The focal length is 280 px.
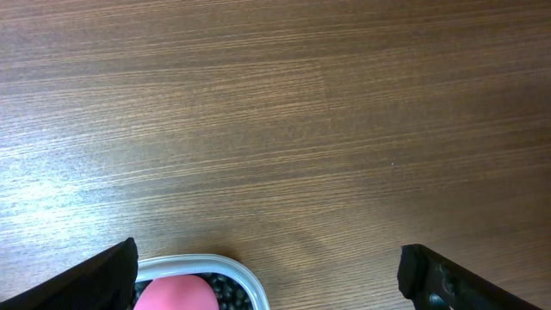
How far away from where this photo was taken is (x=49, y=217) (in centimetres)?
26.6

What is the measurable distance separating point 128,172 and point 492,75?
383mm

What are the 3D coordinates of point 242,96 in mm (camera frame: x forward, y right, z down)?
(279, -30, -58)

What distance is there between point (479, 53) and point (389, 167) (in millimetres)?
154

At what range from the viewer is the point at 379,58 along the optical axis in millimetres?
285

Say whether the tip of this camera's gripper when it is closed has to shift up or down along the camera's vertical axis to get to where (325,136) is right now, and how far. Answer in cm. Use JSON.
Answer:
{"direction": "up", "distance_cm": 5.3}

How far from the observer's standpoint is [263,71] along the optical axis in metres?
0.28

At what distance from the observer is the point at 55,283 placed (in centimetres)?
6.4

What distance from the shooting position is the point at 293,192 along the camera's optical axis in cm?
27.3

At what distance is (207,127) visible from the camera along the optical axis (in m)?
0.28

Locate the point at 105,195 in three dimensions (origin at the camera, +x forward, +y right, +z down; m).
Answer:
(0.269, -0.162, 0.039)

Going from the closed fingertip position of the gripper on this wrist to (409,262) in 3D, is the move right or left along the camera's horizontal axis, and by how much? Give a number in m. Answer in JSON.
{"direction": "right", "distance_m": 0.047}

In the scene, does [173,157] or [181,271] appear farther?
[173,157]

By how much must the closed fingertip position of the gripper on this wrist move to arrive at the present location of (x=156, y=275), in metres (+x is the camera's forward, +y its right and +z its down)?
(0.101, -0.082, 0.050)

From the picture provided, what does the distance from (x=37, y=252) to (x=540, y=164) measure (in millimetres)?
504

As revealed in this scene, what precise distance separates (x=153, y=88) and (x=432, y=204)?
301 millimetres

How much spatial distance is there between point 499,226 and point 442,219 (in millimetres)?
59

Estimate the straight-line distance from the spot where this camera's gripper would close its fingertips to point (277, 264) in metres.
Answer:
0.19

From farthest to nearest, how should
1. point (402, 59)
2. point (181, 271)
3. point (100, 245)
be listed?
point (402, 59) > point (100, 245) > point (181, 271)

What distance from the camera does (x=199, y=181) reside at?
272 millimetres

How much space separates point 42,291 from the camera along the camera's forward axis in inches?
2.39

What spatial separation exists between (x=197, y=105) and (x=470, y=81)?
0.28 m

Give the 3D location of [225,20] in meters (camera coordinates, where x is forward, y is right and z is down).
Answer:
(0.284, -0.048, -0.137)

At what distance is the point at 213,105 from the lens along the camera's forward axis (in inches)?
10.93

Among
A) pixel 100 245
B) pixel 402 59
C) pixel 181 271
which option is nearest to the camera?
pixel 181 271

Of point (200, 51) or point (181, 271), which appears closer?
point (181, 271)
